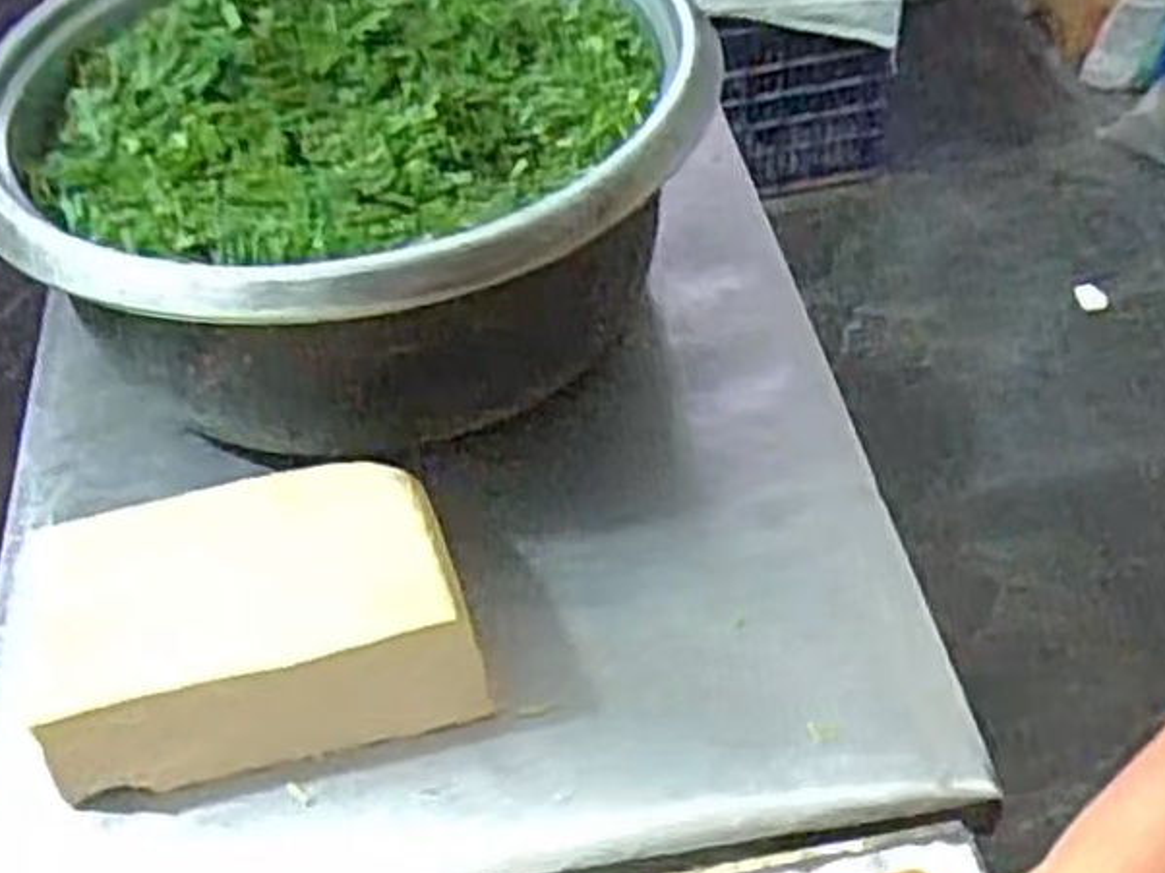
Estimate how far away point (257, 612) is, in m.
0.643
